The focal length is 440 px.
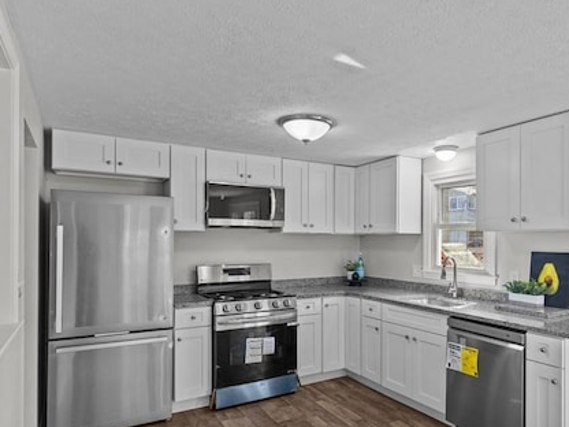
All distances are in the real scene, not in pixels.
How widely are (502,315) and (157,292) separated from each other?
256 cm

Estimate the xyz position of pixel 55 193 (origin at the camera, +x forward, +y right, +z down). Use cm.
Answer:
(329, -157, -13)

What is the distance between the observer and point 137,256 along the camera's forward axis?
11.3 feet

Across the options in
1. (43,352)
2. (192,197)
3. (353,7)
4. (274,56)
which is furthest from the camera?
(192,197)

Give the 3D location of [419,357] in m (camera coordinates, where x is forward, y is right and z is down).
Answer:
(3.39, 1.09, 1.17)

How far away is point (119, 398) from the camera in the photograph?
11.0 feet

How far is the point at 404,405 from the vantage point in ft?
11.7

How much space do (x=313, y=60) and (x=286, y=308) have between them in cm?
245

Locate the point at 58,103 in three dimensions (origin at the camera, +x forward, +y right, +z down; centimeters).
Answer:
(298, -139, -67)

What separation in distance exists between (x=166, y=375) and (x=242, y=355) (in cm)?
63

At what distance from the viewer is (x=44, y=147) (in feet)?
12.5

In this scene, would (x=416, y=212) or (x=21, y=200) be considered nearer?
(x=21, y=200)

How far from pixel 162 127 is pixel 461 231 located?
2.75 metres

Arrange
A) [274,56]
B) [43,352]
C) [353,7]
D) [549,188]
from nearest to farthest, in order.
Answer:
1. [353,7]
2. [274,56]
3. [549,188]
4. [43,352]

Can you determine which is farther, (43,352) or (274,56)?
(43,352)

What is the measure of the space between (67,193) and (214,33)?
6.37ft

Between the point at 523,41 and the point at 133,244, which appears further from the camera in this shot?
the point at 133,244

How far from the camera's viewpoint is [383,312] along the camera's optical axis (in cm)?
386

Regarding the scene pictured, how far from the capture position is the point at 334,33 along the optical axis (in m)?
1.87

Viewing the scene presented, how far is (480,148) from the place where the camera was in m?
3.32

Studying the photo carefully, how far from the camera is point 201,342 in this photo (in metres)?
3.73

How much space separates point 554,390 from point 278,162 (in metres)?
3.09

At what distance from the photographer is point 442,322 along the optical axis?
3.17 metres
